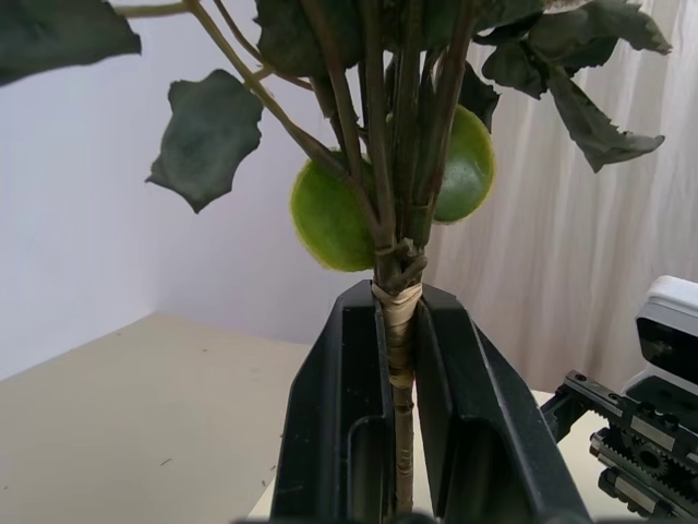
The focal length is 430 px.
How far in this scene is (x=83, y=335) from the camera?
0.636m

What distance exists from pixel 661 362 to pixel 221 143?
20.5cm

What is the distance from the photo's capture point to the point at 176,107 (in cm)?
8.6

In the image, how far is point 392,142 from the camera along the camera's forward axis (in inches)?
3.14

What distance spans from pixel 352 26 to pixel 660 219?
1.194m

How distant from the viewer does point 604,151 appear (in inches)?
3.90

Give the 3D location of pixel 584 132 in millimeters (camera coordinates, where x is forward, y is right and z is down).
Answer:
(99, 54, -31)

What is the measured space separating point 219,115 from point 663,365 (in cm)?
20.8

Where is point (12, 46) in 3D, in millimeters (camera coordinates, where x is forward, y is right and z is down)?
(86, -68, -44)

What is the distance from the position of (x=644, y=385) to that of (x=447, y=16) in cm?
19.1

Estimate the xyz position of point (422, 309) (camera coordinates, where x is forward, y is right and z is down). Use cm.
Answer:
(8.4, 1.4, 0.9)

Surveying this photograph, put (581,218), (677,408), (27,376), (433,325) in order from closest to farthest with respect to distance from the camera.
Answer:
(433,325)
(677,408)
(27,376)
(581,218)

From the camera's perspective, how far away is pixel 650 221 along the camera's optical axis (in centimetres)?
101.2

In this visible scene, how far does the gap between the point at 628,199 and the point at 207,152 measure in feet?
3.806

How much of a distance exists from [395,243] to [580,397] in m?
0.171

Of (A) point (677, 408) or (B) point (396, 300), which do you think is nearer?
(B) point (396, 300)

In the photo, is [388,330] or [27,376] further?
[27,376]

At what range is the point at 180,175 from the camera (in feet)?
0.290

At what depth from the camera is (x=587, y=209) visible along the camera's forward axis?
1.030 meters

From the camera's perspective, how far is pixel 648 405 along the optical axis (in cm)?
17.9

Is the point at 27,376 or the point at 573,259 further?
the point at 573,259

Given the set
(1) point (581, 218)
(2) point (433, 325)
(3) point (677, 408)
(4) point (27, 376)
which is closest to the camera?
(2) point (433, 325)

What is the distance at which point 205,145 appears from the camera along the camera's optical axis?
0.088 m
